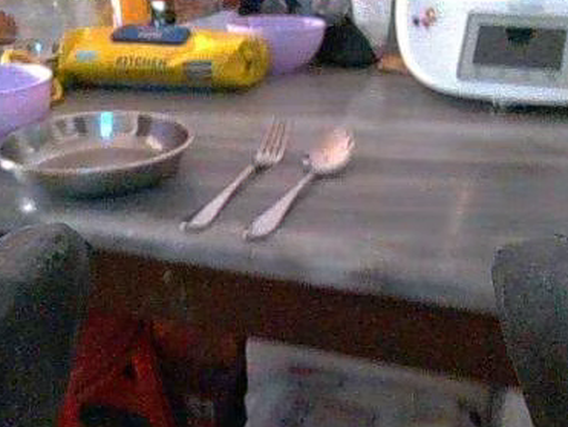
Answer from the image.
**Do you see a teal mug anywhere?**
no

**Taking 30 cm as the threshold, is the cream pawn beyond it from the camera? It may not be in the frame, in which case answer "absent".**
absent

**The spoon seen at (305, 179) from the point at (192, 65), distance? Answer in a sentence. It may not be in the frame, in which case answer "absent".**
They're about 29.6 cm apart.

